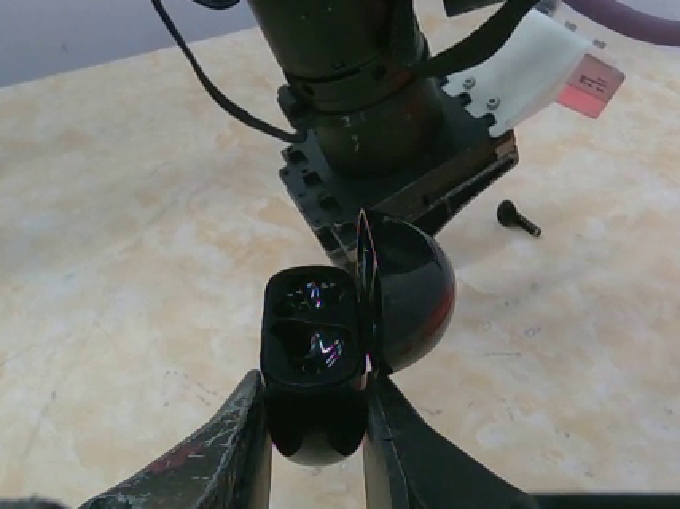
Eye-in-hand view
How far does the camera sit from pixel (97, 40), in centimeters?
69.1
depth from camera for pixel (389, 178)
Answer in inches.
10.5
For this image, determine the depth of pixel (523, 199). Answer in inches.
17.4
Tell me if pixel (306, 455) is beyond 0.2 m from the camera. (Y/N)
N.
